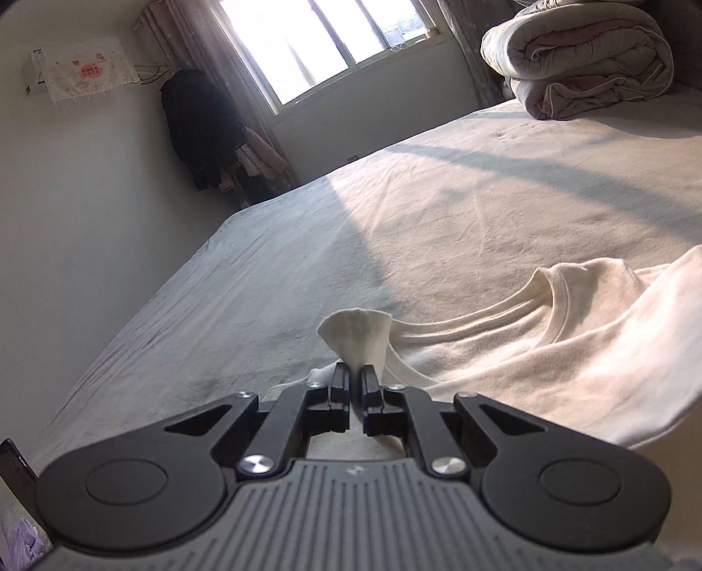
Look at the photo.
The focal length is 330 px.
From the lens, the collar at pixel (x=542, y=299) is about 21.9 cm away.
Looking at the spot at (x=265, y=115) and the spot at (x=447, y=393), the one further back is the spot at (x=265, y=115).
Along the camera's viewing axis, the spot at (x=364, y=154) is 223.5 cm out.
